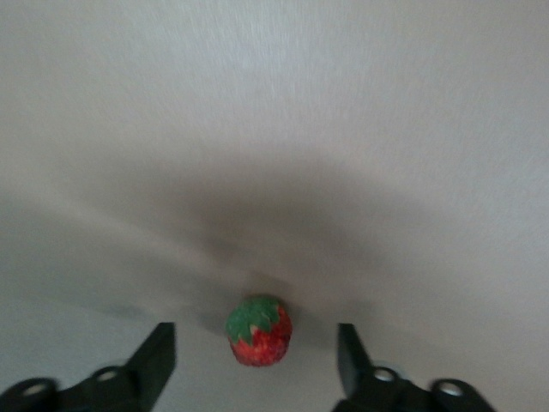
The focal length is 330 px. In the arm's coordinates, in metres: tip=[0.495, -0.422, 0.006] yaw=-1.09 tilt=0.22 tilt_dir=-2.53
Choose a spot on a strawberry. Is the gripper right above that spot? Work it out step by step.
Strawberry: pixel (258, 326)
Going straight down, the gripper lands at: (256, 335)
Offset right in the picture ≈ 0.002 m
Offset up in the picture ≈ 0.014 m
Picture right, in the arm's axes = (cos(yaw), sin(yaw)) = (cos(-1.09), sin(-1.09)) = (0.462, -0.887)
Picture up, in the arm's axes = (-sin(yaw), cos(yaw)) = (0.887, 0.462)
Move = offset right × picture right + offset up × picture up = 0.002 × (0.462, -0.887) + 0.014 × (0.887, 0.462) = (0.013, 0.005) m
Goal = tip + move = (0.495, -0.422) + (0.013, 0.005) = (0.508, -0.417) m
Length of the move = √(0.013² + 0.005²) = 0.014 m
Lined up (within 0.02 m)? 0.014 < 0.02, so yes
